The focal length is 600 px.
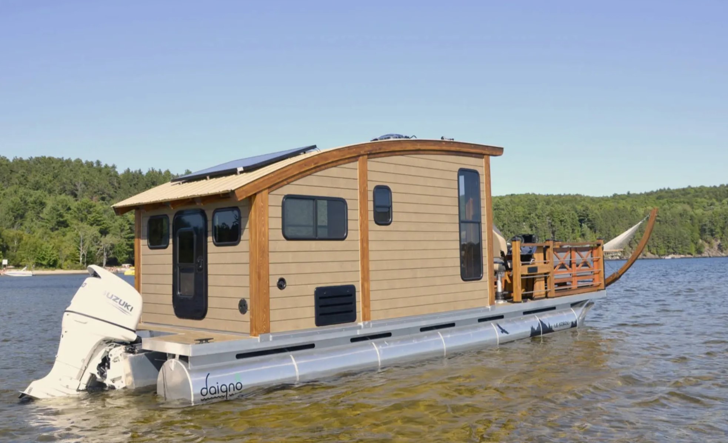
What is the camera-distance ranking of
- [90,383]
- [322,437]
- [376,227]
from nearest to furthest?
[322,437]
[90,383]
[376,227]

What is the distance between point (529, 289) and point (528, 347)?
193 centimetres

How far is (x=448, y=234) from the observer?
11.7m

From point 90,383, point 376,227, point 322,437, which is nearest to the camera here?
point 322,437

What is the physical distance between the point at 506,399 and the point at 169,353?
15.8 ft

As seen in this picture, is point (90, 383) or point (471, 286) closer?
point (90, 383)

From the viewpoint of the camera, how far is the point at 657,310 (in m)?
21.3

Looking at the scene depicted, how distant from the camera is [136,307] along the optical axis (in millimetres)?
8820

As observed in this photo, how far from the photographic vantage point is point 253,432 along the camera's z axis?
716cm

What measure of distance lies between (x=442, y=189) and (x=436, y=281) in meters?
1.81

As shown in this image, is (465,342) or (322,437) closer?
(322,437)

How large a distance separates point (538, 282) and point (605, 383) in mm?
4412

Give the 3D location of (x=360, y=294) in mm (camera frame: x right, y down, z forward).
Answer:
(-53, 1226, 10047)

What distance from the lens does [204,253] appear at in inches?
381

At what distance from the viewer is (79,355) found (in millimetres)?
8508

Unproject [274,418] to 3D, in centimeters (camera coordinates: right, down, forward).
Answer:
(-114, 252, 767)

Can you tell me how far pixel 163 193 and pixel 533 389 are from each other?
7.08 m

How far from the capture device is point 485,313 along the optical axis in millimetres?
12109

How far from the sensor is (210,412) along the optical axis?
25.7 ft

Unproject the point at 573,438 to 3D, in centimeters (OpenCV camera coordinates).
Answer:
(245, 254, 701)

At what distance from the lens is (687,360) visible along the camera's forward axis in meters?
11.6

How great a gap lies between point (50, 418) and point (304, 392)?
3361 millimetres

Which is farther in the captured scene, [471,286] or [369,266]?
[471,286]
